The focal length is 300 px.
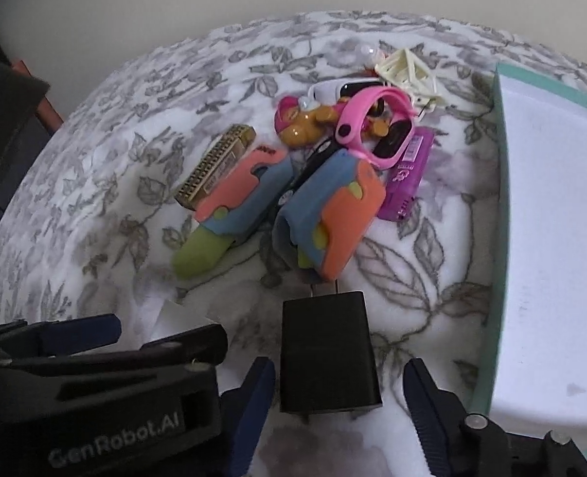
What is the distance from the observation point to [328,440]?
118 millimetres

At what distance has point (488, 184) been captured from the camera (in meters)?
0.16

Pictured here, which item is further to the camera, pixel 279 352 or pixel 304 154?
pixel 304 154

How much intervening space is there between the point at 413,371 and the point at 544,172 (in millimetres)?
176

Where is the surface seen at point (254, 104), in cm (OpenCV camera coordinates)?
(-4.1, -13.1, 27.1)

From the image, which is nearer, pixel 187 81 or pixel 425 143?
pixel 425 143

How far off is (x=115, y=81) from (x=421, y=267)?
0.75m

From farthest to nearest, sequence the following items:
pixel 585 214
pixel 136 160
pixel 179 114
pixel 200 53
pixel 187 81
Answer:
pixel 200 53
pixel 187 81
pixel 179 114
pixel 136 160
pixel 585 214

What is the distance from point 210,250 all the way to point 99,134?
380 millimetres

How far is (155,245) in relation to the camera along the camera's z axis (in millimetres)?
212

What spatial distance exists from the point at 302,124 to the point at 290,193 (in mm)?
64

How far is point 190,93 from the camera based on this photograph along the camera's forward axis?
0.34 meters

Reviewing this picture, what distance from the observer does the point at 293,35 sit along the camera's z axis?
0.36 meters

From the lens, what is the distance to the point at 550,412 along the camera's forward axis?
0.09 m

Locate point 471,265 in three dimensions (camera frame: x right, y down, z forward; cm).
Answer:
(9.6, 1.2, 14.2)

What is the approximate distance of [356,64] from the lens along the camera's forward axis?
10.62 inches

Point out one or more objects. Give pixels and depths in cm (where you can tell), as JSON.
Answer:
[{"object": "black charger", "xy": [329, 351], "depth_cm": 11.4}, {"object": "teal tray", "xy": [501, 234]}]

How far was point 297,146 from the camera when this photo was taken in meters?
0.20
